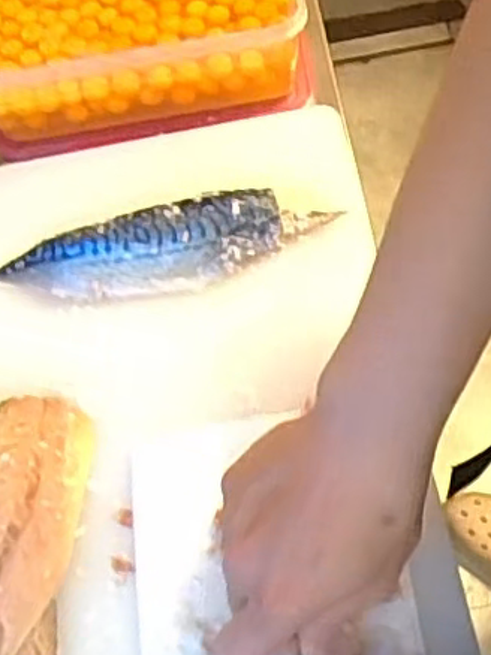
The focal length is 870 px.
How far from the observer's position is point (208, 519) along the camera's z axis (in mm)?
502

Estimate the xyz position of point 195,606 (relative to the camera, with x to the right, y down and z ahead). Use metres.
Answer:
(-0.028, 0.155, 0.476)

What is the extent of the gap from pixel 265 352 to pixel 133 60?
9.39 inches

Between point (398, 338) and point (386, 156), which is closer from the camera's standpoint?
point (398, 338)

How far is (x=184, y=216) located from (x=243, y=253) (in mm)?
45

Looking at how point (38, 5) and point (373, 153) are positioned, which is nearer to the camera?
point (38, 5)

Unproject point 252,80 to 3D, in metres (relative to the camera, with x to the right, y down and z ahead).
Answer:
(0.005, -0.185, 0.661)

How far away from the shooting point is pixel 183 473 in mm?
514

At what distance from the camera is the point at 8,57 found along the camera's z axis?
26.18 inches

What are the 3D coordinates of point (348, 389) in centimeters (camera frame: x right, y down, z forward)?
(4.7, 2.8, 39.3)

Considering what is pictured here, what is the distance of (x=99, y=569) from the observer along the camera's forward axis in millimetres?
494

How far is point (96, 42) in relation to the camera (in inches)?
26.15

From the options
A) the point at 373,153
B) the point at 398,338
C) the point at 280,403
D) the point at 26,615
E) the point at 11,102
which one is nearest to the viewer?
the point at 398,338

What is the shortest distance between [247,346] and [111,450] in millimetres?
106

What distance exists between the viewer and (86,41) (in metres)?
0.666

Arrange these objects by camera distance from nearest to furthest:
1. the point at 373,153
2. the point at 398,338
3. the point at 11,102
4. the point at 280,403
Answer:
1. the point at 398,338
2. the point at 280,403
3. the point at 11,102
4. the point at 373,153

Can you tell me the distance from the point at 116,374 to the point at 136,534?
104 millimetres

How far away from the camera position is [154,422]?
53.0cm

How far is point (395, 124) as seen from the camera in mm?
1724

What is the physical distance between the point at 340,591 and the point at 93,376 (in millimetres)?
231

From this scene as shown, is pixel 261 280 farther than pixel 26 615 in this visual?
Yes

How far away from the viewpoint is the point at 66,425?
1.763 feet

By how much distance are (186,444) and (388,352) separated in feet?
0.564
